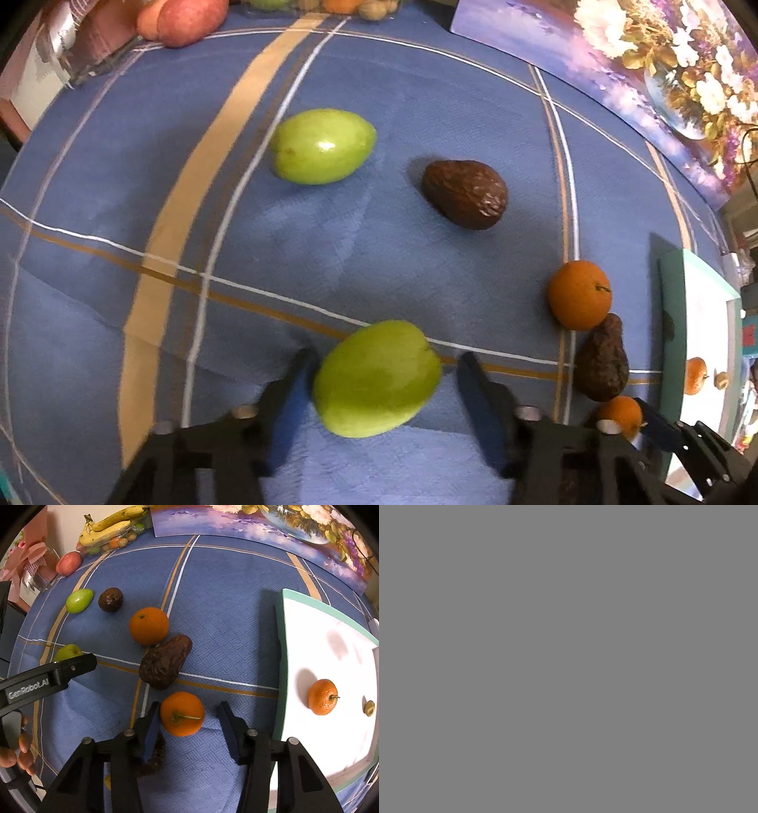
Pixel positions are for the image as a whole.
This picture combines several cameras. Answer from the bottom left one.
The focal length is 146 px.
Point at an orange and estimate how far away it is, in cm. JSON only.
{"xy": [181, 714], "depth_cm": 9.9}
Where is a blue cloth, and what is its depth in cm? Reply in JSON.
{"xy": [225, 604], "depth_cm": 14.8}
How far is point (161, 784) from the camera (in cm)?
10.6
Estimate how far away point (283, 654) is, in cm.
10.7
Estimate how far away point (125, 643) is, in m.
0.150
